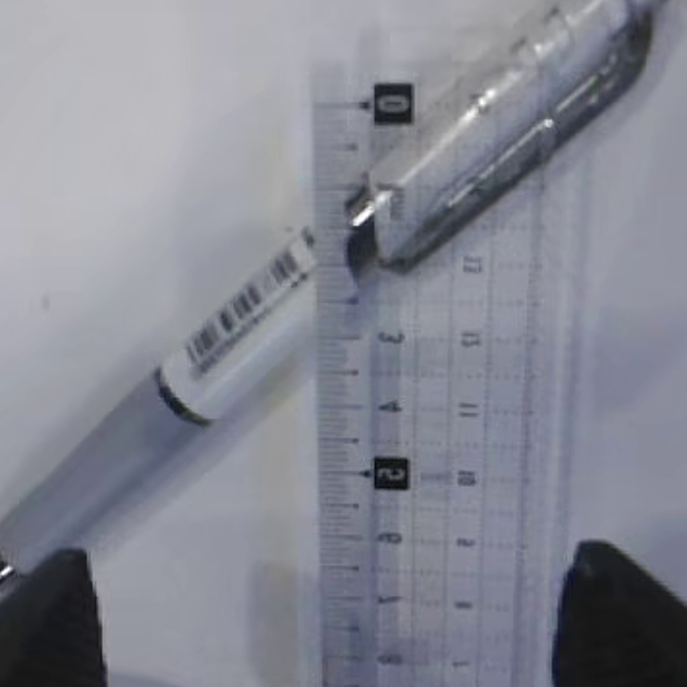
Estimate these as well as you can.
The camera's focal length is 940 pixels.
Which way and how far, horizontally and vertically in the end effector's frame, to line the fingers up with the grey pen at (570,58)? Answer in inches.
The sideways and vertical offset from the gripper's axis to the grey pen at (570,58) is 1.2 inches to the right and 2.4 inches up.
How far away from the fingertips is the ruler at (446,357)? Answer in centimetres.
The fingertips are 3.6 centimetres from the ruler at (446,357).
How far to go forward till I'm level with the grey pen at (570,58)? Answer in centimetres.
2.3 centimetres from the fingertips.
